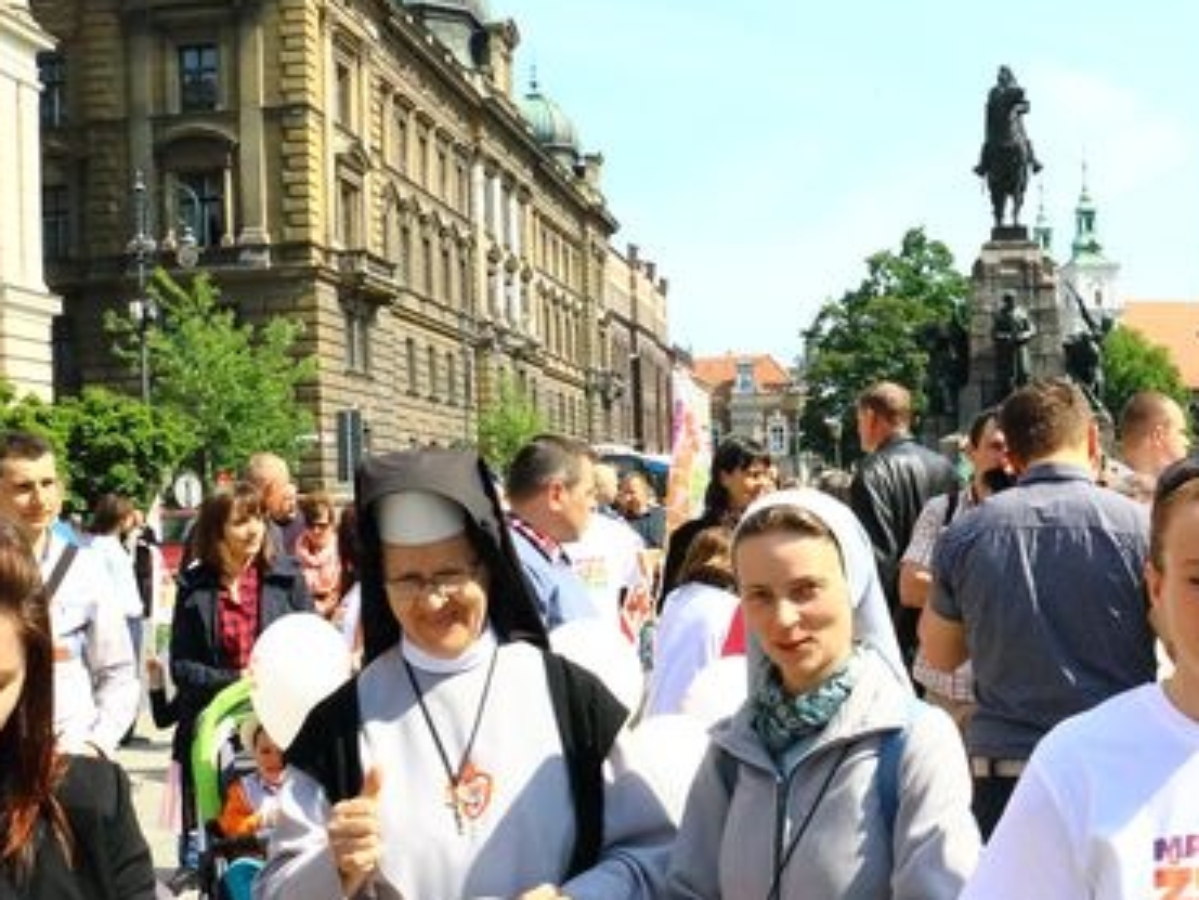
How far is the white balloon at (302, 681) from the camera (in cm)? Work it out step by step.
Edges: (340, 630), (258, 726)
Physical size ~ 26.5 cm
Size in pixels = sqrt((340 - 258)**2 + (726 - 630)**2) = 126 px
Focal length ~ 1760 px
Depth = focal length * physical size / size in pixels = 1760 * 26.5 / 126 = 370.2 cm
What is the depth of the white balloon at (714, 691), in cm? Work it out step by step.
Edges: (744, 655), (696, 722)
Physical size ~ 17.9 cm
Size in pixels = sqrt((744 - 696)**2 + (722 - 655)**2) = 82 px
Depth = focal length * physical size / size in pixels = 1760 * 17.9 / 82 = 384.2 cm
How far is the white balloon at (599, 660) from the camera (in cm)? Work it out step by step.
Edges: (552, 629), (642, 701)
Physical size ~ 22.1 cm
Size in pixels = sqrt((642 - 552)**2 + (701 - 629)**2) = 115 px
Depth = focal length * physical size / size in pixels = 1760 * 22.1 / 115 = 338.2 cm
